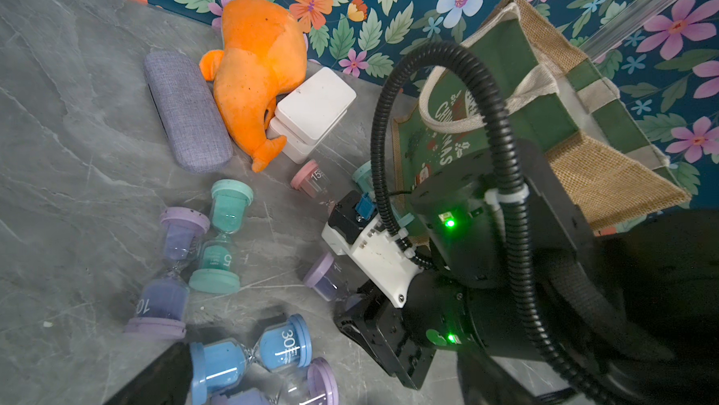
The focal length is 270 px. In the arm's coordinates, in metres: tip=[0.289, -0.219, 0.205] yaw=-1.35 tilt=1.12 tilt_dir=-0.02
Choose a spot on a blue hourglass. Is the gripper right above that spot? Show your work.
Blue hourglass: pixel (250, 360)
Where the gripper would land: (236, 377)
Gap right in the picture ≈ 0.012 m
Gap up in the picture ≈ 0.014 m
Picture right, in the arm's axes = (cos(yaw), sin(yaw)) = (cos(-1.35), sin(-1.35)) = (0.219, -0.976)
Picture up, in the arm's axes = (-sin(yaw), cos(yaw)) = (0.976, 0.219)
Move = gap right × picture right + gap up × picture up = 0.012 × (0.219, -0.976) + 0.014 × (0.976, 0.219) = (0.016, -0.009) m
Target = tip + move = (0.289, -0.219) + (0.016, -0.009) = (0.305, -0.228) m
Length of the move = √(0.016² + (-0.009)²) = 0.018 m
Lined up (within 0.02 m)? 0.018 < 0.02, so yes
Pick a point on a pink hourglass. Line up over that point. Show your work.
Pink hourglass: pixel (310, 176)
Where the gripper would land: (236, 377)
Gap right in the picture ≈ 0.053 m
Gap up in the picture ≈ 0.207 m
Picture right, in the arm's axes = (cos(yaw), sin(yaw)) = (cos(-1.35), sin(-1.35)) = (0.219, -0.976)
Picture up, in the arm's axes = (-sin(yaw), cos(yaw)) = (0.976, 0.219)
Move = gap right × picture right + gap up × picture up = 0.053 × (0.219, -0.976) + 0.207 × (0.976, 0.219) = (0.214, -0.006) m
Target = tip + move = (0.289, -0.219) + (0.214, -0.006) = (0.503, -0.225) m
Length of the move = √(0.214² + (-0.006)²) = 0.214 m
Lined up already (within 0.02 m)? 0.214 ≥ 0.02, so no
